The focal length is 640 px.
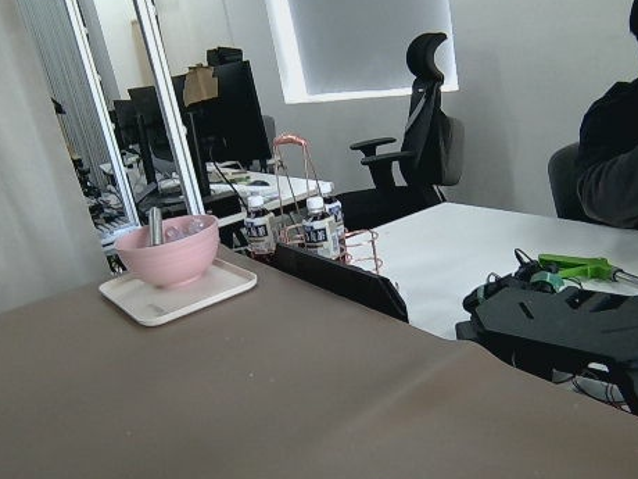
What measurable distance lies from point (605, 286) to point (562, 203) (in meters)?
0.549

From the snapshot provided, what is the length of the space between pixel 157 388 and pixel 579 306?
549mm

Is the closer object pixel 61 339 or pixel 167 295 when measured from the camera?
pixel 61 339

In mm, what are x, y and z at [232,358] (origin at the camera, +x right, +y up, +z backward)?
(-117, -161, -860)

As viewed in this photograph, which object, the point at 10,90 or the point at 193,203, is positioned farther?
the point at 10,90

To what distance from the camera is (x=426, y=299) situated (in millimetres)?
1184

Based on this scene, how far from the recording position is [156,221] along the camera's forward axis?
1.245 m

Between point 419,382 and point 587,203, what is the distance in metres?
0.690

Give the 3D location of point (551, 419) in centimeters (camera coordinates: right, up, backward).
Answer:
(22.0, -17.1, -59.8)

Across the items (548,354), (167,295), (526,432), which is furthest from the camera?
(167,295)

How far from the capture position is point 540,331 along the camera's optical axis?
0.725m

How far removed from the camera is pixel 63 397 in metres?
0.847

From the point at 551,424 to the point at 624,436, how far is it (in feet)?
0.209

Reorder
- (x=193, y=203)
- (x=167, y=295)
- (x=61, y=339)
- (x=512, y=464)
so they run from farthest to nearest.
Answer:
(x=193, y=203) > (x=167, y=295) > (x=61, y=339) > (x=512, y=464)

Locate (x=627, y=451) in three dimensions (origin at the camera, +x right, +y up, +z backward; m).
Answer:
(0.263, -0.181, -0.536)

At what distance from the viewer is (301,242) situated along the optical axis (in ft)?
3.944

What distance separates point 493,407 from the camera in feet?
2.078

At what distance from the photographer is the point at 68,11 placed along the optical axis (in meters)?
1.820

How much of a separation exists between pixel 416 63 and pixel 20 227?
1.911 meters

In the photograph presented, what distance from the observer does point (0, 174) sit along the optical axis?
1.752 m

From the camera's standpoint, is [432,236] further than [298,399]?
Yes

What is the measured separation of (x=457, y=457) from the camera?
57.2cm

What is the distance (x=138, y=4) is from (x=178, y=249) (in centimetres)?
51.4
